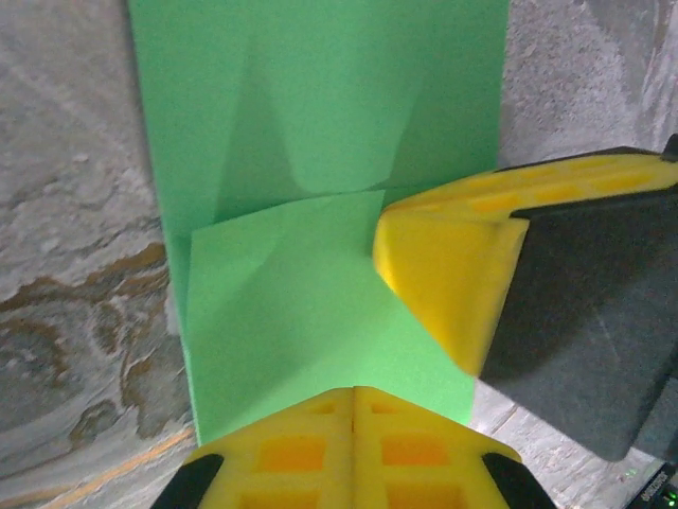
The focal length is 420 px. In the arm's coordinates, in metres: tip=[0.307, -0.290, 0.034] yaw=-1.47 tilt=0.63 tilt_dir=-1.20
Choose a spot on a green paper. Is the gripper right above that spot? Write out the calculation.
Green paper: at (295, 320)
Going straight down, the gripper lands at: (308, 374)
Offset right in the picture ≈ -0.003 m
Offset up in the picture ≈ 0.016 m
Picture right, in the arm's axes = (cos(yaw), sin(yaw)) = (cos(-1.47), sin(-1.47)) = (0.101, -0.995)
Picture up, in the arm's axes = (-sin(yaw), cos(yaw)) = (0.995, 0.101)
Move = offset right · picture right + offset up · picture up = -0.003 · (0.101, -0.995) + 0.016 · (0.995, 0.101) = (0.016, 0.005) m
Target = tip + move = (0.307, -0.290) + (0.016, 0.005) = (0.323, -0.285) m
Distance to move = √(0.016² + 0.005²) = 0.017 m
Lined up (within 0.02 m)? 0.017 < 0.02, so yes
